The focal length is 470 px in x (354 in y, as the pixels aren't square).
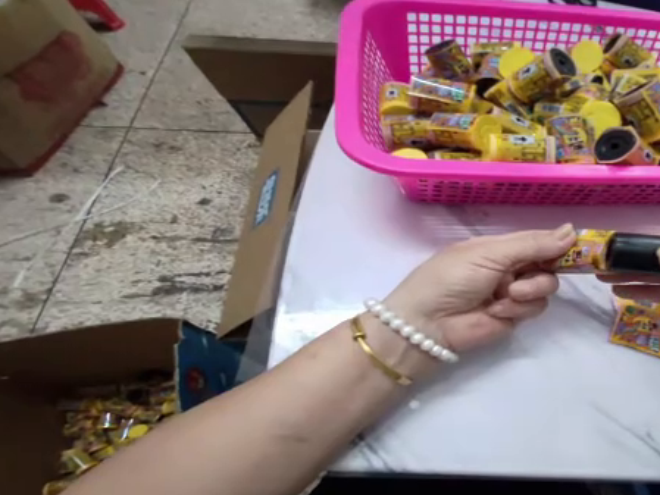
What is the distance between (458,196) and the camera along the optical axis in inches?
14.24

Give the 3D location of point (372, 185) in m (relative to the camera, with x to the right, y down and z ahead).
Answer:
(0.037, -0.068, 0.416)

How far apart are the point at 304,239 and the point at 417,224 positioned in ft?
0.28

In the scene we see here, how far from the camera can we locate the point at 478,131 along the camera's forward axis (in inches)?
12.60

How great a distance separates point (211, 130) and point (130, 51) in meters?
0.49

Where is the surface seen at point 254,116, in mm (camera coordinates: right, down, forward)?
(-133, -353, 1130)

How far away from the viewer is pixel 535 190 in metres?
0.34

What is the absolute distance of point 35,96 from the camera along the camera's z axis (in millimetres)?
1419

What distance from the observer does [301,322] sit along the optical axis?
0.35m

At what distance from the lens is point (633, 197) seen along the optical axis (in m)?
0.34

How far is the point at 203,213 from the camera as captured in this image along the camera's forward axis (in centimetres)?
136.5

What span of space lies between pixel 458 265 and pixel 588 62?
0.31 meters

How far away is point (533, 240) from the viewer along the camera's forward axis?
0.25 meters

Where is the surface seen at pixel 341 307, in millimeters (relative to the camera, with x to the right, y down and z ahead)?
(9, 55, 345)

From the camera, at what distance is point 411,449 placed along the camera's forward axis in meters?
0.28
